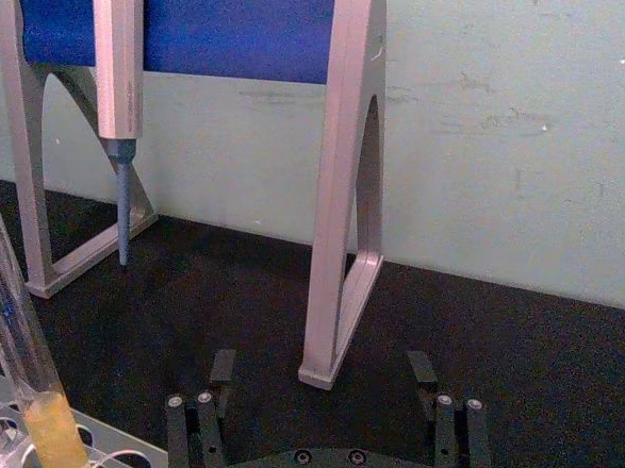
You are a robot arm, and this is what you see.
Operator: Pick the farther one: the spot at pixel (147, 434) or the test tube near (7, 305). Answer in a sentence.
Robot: As for the spot at pixel (147, 434) and the test tube near (7, 305), the farther away is the spot at pixel (147, 434).
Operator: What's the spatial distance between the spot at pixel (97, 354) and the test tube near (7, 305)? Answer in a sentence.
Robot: The spot at pixel (97, 354) and the test tube near (7, 305) are 185 mm apart.
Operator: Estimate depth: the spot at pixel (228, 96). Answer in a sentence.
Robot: The spot at pixel (228, 96) lies at roughly 417 mm from the camera.
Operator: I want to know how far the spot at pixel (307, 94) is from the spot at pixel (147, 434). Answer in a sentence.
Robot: The spot at pixel (307, 94) and the spot at pixel (147, 434) sit about 306 mm from each other.
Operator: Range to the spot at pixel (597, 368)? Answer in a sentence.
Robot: The camera sees the spot at pixel (597, 368) at a depth of 323 mm.
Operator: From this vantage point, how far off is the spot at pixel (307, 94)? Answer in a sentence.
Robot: Relative to the camera, the spot at pixel (307, 94) sits at a depth of 389 mm.
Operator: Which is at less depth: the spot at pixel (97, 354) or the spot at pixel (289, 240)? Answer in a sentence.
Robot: In the depth comparison of the spot at pixel (97, 354) and the spot at pixel (289, 240), the closer one is the spot at pixel (97, 354).
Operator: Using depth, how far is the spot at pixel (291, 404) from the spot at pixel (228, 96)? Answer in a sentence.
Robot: Taking depth into account, the spot at pixel (291, 404) and the spot at pixel (228, 96) are 294 mm apart.
